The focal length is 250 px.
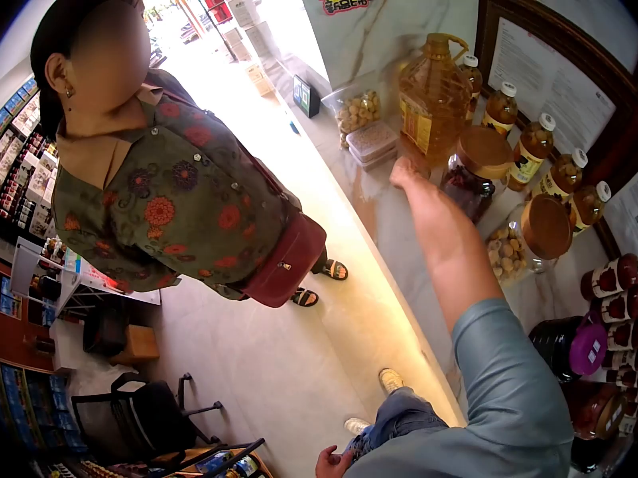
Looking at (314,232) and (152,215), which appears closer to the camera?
(152,215)

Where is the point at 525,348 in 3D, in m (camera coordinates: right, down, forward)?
(0.180, 0.098, 0.141)

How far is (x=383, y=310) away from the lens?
1244 millimetres

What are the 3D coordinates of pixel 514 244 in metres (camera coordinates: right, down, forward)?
(0.377, 0.013, 0.365)

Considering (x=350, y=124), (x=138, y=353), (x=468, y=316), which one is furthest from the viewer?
(x=138, y=353)

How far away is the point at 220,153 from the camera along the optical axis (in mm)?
372

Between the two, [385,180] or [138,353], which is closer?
[385,180]

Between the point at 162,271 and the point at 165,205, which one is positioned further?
the point at 162,271

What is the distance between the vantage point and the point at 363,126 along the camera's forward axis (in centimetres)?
57.6

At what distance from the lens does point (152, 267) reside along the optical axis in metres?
0.419

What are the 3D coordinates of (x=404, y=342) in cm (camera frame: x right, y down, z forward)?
(45.8, 55.8, 118.5)

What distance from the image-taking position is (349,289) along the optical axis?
1.316m

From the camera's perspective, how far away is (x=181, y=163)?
332mm

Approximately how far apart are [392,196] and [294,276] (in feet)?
1.049

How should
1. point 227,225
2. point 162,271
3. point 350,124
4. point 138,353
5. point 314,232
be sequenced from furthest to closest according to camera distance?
point 138,353 → point 314,232 → point 350,124 → point 162,271 → point 227,225

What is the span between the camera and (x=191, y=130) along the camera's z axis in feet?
1.119

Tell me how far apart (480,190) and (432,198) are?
5.98 inches

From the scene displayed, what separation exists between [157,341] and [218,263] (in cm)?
161.5

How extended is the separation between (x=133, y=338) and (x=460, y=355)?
1.852m

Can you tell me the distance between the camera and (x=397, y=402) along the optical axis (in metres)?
0.573

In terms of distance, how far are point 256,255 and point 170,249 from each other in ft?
0.670

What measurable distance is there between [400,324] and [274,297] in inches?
33.88

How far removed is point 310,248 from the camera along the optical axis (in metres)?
0.643
